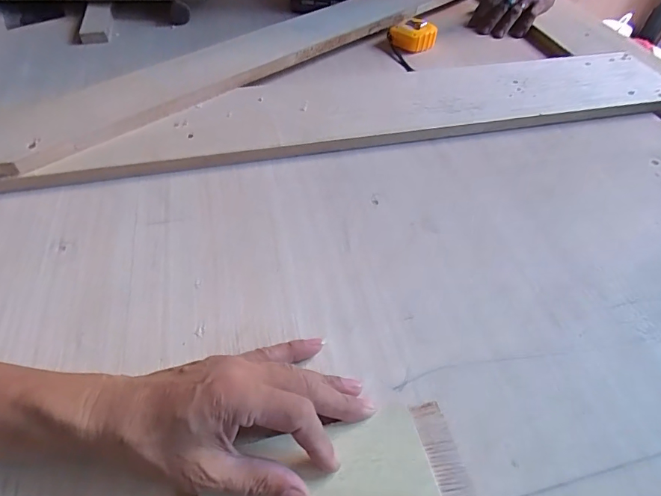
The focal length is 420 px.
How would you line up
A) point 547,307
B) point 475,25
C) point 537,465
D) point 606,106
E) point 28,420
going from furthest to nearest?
point 475,25, point 606,106, point 547,307, point 537,465, point 28,420

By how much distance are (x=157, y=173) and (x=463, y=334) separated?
0.385 meters

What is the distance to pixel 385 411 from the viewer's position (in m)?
0.323

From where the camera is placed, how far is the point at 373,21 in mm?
720

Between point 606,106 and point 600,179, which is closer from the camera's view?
point 600,179

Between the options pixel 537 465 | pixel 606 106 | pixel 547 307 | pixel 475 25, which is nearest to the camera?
pixel 537 465

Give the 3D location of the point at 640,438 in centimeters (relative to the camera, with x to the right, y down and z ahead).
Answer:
(23.3, 14.3, 31.7)

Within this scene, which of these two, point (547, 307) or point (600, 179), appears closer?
point (547, 307)

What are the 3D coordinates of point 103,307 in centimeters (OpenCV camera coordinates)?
(-20.8, 5.4, 38.0)

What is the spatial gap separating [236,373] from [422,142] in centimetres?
40.1

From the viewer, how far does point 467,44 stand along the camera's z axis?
2.457ft

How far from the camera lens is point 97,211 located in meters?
0.459

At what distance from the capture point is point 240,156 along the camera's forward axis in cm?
51.0

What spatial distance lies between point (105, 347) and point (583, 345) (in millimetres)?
415

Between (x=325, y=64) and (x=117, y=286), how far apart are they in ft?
1.579

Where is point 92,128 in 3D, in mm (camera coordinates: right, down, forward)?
(-285, -143, 497)

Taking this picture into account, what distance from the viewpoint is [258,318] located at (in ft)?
1.231

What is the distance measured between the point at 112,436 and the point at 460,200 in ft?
1.302

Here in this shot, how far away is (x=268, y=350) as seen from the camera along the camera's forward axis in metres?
0.340

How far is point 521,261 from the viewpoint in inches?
16.66

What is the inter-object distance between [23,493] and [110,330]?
0.127m

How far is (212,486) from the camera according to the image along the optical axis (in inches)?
10.06

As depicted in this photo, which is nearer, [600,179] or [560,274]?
[560,274]
